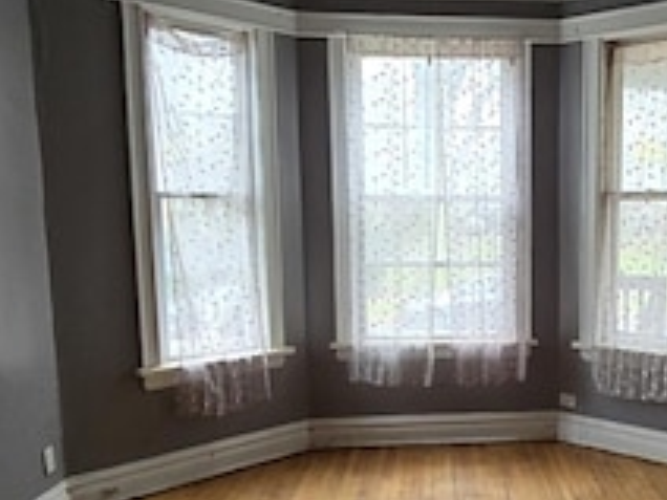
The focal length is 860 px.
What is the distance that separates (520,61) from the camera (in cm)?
457

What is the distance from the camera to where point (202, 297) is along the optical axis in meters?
4.37

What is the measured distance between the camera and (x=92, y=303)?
4029 mm

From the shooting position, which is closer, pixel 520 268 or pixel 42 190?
pixel 42 190

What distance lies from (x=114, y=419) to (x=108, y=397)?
0.11 metres

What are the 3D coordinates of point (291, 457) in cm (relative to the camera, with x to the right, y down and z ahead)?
(-20, 113, 473)

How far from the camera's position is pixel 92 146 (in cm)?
402

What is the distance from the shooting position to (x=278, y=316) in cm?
464

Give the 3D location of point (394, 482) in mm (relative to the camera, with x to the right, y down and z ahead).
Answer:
(313, 1146, 4198)

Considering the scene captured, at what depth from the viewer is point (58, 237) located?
3.93 meters

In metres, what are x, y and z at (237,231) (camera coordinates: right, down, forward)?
(-0.43, -0.08, 4.47)

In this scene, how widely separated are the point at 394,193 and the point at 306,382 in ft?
3.76

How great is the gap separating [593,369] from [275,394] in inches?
67.6

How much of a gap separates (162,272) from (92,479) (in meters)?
0.97

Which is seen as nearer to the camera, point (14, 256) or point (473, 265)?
point (14, 256)

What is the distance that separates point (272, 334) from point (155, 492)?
3.12 ft

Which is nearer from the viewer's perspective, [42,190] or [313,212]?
[42,190]

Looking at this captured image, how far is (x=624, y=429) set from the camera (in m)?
4.42

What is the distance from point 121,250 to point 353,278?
1213mm

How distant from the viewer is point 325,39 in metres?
4.65

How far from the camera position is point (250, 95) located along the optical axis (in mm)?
4524
